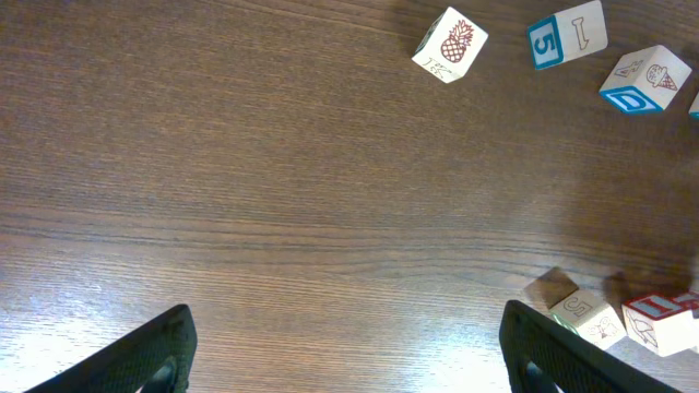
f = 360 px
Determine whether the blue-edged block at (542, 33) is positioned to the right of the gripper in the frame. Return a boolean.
true
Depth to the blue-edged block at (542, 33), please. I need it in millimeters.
231 mm
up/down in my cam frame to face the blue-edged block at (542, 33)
up
